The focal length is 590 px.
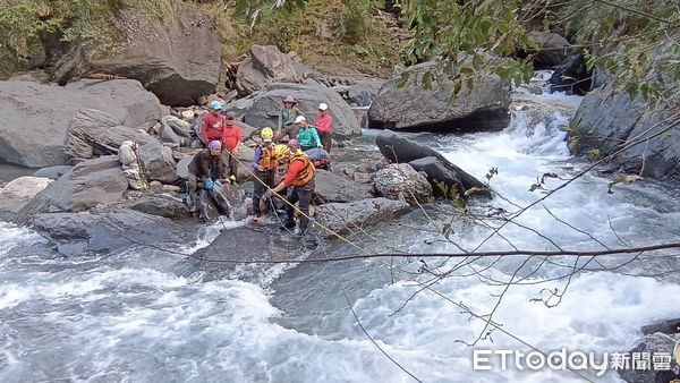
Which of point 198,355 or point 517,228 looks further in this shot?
point 517,228

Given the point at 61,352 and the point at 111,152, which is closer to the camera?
the point at 61,352

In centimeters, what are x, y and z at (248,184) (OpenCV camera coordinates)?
(-149, -12, 960)

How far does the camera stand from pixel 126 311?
5992 mm

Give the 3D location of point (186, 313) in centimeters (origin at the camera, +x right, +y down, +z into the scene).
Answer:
(-155, 123, 595)

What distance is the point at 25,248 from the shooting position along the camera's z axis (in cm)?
749

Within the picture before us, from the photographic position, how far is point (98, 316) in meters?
5.86

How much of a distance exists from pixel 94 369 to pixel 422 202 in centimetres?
536

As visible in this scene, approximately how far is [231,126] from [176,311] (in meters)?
3.72

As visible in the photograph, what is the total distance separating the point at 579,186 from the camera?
31.5 feet

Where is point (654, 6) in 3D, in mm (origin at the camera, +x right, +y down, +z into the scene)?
(2346, -1382, 4395)

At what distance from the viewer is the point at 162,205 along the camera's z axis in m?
8.34

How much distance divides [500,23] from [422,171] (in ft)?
23.9

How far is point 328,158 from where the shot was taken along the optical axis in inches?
380

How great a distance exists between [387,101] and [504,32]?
40.2 ft

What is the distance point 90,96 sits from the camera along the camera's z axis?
40.6 feet

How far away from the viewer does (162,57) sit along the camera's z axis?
46.1 ft

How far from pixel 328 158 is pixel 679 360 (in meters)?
6.51

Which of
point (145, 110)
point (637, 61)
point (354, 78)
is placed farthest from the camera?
point (354, 78)

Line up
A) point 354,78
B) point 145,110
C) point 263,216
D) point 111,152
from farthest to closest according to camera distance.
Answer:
point 354,78 → point 145,110 → point 111,152 → point 263,216

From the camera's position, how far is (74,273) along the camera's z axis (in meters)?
6.81

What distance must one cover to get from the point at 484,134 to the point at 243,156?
240 inches

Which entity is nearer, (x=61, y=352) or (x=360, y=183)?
(x=61, y=352)
